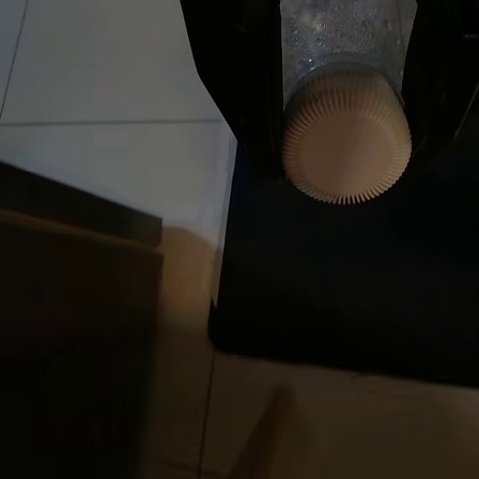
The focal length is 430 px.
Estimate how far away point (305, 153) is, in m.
0.086
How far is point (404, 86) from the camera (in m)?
0.088
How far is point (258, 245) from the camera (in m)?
0.619
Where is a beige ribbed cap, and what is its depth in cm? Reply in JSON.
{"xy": [348, 137], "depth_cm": 8.3}
